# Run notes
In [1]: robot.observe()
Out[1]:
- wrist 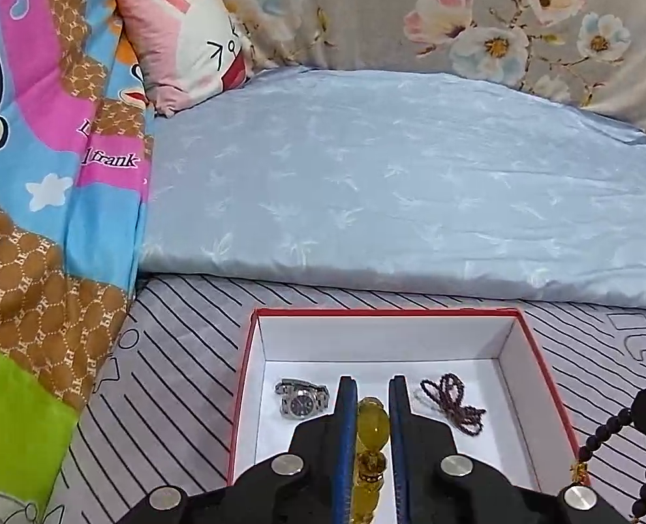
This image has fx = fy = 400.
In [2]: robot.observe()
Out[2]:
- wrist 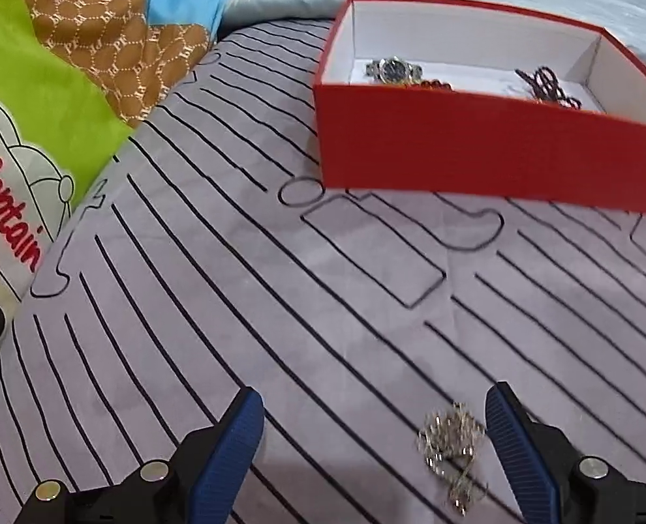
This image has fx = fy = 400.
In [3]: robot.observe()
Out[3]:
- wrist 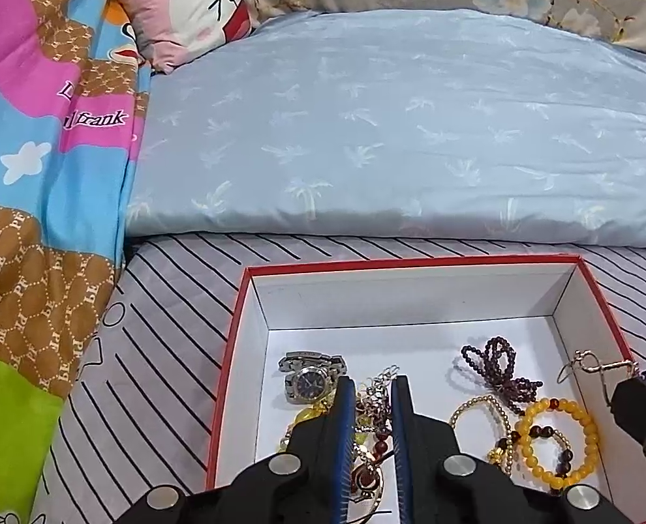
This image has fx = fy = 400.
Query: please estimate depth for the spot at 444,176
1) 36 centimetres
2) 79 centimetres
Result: 1) 36 centimetres
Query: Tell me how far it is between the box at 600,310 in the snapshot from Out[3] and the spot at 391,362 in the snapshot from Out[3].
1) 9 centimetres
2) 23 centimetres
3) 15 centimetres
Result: 3) 15 centimetres
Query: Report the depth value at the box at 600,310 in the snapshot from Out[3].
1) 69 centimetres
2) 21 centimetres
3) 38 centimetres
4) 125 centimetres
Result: 2) 21 centimetres
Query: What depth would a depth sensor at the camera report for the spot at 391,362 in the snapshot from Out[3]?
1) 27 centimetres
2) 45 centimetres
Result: 1) 27 centimetres
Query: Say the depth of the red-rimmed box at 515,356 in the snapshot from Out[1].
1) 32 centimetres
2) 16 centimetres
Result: 1) 32 centimetres
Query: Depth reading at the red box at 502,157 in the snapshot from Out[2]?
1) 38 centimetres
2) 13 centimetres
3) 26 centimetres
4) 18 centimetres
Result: 4) 18 centimetres
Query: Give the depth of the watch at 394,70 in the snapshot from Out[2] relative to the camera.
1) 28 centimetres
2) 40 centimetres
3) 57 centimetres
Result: 1) 28 centimetres
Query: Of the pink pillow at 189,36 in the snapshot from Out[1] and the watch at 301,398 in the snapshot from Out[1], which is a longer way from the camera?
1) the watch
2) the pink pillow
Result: 2) the pink pillow
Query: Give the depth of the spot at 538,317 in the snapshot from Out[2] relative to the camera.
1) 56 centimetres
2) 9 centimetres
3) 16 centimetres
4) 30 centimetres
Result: 3) 16 centimetres
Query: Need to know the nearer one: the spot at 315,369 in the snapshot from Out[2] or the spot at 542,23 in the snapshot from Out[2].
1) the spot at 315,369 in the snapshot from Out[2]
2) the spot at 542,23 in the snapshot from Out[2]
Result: 1) the spot at 315,369 in the snapshot from Out[2]
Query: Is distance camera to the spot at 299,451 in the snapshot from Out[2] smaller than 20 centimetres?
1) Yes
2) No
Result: 1) Yes
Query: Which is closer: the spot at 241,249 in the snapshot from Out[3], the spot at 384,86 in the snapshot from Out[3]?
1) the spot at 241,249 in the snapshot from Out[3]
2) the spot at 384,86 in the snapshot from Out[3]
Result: 1) the spot at 241,249 in the snapshot from Out[3]
